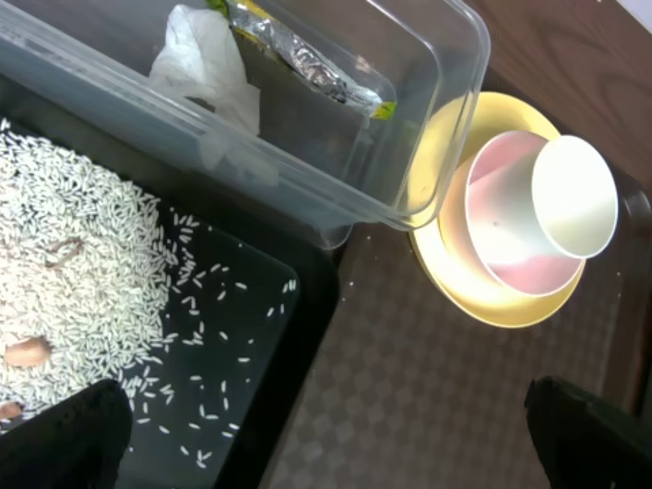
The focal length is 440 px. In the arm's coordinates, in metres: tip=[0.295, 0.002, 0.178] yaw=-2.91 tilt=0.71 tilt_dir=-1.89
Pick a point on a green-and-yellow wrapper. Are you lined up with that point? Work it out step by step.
Green-and-yellow wrapper: pixel (310, 61)
Where the gripper would land if lowered straight down: (195, 338)
Gap right in the picture ≈ 0.052 m
Gap up in the picture ≈ 0.163 m
Picture right, in the arm's axes = (cos(yaw), sin(yaw)) = (cos(-2.91), sin(-2.91)) = (-0.973, -0.230)
Picture up, in the arm's axes = (-sin(yaw), cos(yaw)) = (0.230, -0.973)
Move = gap right × picture right + gap up × picture up = 0.052 × (-0.973, -0.230) + 0.163 × (0.230, -0.973) = (-0.013, -0.171) m
Target = tip + move = (0.295, 0.002) + (-0.013, -0.171) = (0.282, -0.169) m
Distance to move = √((-0.013)² + (-0.171)²) = 0.171 m
Lined up (within 0.02 m)? 0.171 ≥ 0.02, so no
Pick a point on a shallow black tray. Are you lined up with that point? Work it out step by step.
Shallow black tray: pixel (281, 338)
Where the gripper would land if lowered straight down: (195, 338)
Gap right in the picture ≈ 0.054 m
Gap up in the picture ≈ 0.000 m
Picture right, in the arm's axes = (cos(yaw), sin(yaw)) = (cos(-2.91), sin(-2.91)) = (-0.973, -0.230)
Picture up, in the arm's axes = (-sin(yaw), cos(yaw)) = (0.230, -0.973)
Move = gap right × picture right + gap up × picture up = 0.054 × (-0.973, -0.230) + 0.000 × (0.230, -0.973) = (-0.053, -0.012) m
Target = tip + move = (0.295, 0.002) + (-0.053, -0.012) = (0.242, -0.010) m
Distance to move = √((-0.053)² + (-0.012)²) = 0.054 m
Lined up (within 0.02 m)? 0.054 ≥ 0.02, so no
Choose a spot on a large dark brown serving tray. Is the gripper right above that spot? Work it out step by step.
Large dark brown serving tray: pixel (458, 394)
Where the gripper would land if lowered straight down: (195, 338)
Gap right in the picture ≈ 0.194 m
Gap up in the picture ≈ -0.045 m
Picture right, in the arm's axes = (cos(yaw), sin(yaw)) = (cos(-2.91), sin(-2.91)) = (-0.973, -0.230)
Picture up, in the arm's axes = (-sin(yaw), cos(yaw)) = (0.230, -0.973)
Move = gap right × picture right + gap up × picture up = 0.194 × (-0.973, -0.230) + (-0.045) × (0.230, -0.973) = (-0.199, -0.001) m
Target = tip + move = (0.295, 0.002) + (-0.199, -0.001) = (0.096, 0.001) m
Distance to move = √((-0.199)² + (-0.001)²) = 0.199 m
Lined up (within 0.02 m)? 0.199 ≥ 0.02, so no
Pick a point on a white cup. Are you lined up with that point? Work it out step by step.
White cup: pixel (573, 197)
Where the gripper would land if lowered straight down: (195, 338)
Gap right in the picture ≈ 0.221 m
Gap up in the picture ≈ 0.092 m
Picture right, in the arm's axes = (cos(yaw), sin(yaw)) = (cos(-2.91), sin(-2.91)) = (-0.973, -0.230)
Picture up, in the arm's axes = (-sin(yaw), cos(yaw)) = (0.230, -0.973)
Move = gap right × picture right + gap up × picture up = 0.221 × (-0.973, -0.230) + 0.092 × (0.230, -0.973) = (-0.194, -0.140) m
Target = tip + move = (0.295, 0.002) + (-0.194, -0.140) = (0.101, -0.138) m
Distance to move = √((-0.194)² + (-0.140)²) = 0.239 m
Lined up (within 0.02 m)? 0.239 ≥ 0.02, so no
